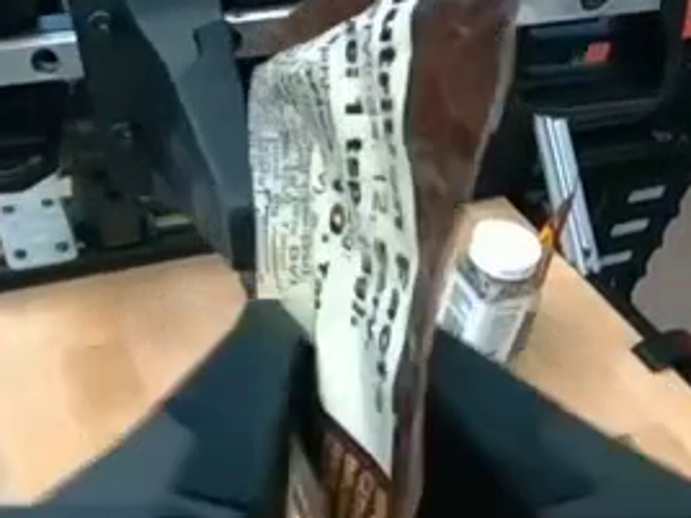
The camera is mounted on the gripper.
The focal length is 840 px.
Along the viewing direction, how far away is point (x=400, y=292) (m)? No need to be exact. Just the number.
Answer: 0.07
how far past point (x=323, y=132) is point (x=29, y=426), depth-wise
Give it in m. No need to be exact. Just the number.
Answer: 0.42
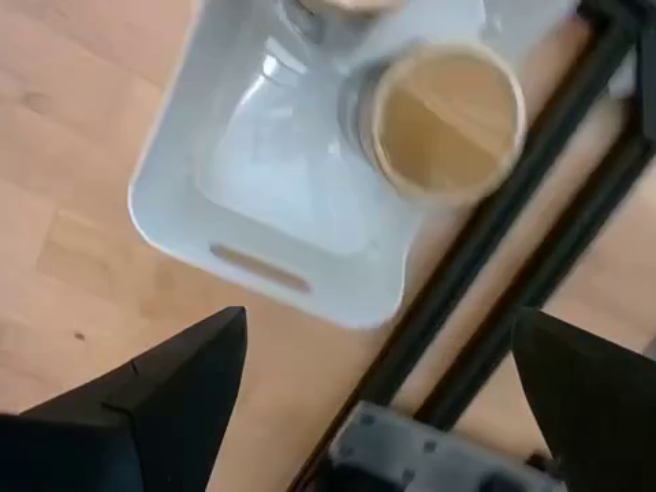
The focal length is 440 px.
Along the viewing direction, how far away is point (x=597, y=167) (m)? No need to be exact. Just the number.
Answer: 0.27
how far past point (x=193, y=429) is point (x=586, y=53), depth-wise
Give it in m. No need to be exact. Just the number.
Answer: 0.18
